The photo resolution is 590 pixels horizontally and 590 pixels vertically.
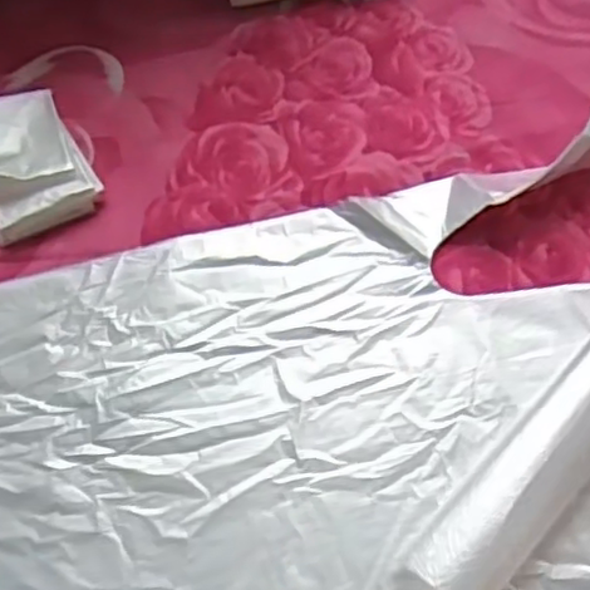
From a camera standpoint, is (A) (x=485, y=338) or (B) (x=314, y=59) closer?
(A) (x=485, y=338)

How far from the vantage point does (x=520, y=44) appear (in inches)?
22.03

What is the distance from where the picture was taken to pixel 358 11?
1.925 ft

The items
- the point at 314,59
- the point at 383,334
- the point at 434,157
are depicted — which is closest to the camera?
the point at 383,334

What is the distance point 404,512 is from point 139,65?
1.183 ft

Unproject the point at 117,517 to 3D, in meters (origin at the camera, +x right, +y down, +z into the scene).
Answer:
(-0.095, 0.120, 0.417)

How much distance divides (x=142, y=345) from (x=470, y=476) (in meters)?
0.202

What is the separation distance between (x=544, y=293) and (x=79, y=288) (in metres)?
0.278

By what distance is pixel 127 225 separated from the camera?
1.660 ft

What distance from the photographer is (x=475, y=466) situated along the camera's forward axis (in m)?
0.412

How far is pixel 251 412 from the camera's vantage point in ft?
1.443

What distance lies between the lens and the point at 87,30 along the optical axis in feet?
1.969

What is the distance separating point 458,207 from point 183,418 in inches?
8.29

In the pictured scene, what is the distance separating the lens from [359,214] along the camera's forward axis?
1.619 feet

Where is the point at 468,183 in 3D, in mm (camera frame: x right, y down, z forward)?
(109, -69, 499)

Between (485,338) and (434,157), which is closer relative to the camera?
(485,338)

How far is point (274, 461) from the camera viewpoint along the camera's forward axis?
0.425 meters

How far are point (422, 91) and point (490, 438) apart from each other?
251mm

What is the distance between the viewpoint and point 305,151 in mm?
527

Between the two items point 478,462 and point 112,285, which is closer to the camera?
point 478,462

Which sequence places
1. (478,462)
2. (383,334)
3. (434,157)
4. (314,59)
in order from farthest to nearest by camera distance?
(314,59) > (434,157) > (383,334) > (478,462)

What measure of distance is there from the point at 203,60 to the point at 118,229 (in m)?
0.147

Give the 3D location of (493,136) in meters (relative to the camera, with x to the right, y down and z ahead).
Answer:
(0.130, -0.102, 0.519)
